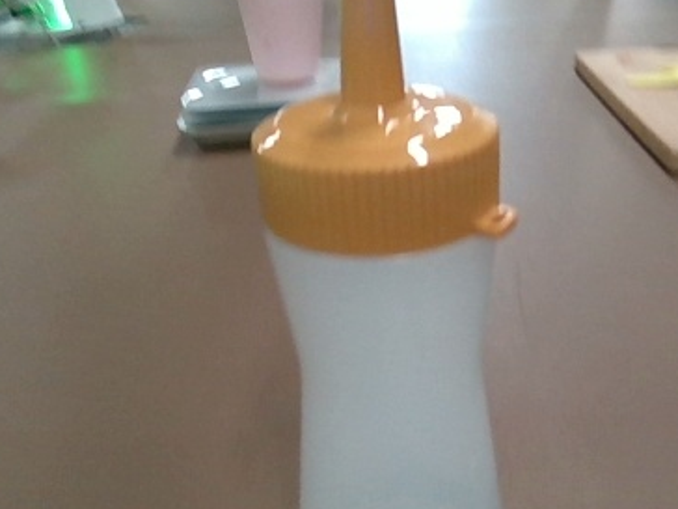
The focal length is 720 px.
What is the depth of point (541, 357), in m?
0.350
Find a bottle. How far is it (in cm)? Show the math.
Position in the image: (392, 392)
Endpoints: (284, 305), (490, 284)
Span in pixels = √((490 − 284)² + (305 − 284)²) = 207 px
Physical span ≈ 4.8 cm
Depth = focal length × physical span ÷ span in pixels = 720 × 4.8 ÷ 207 = 16.7 cm
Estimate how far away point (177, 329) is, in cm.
38.0
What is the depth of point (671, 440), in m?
0.297
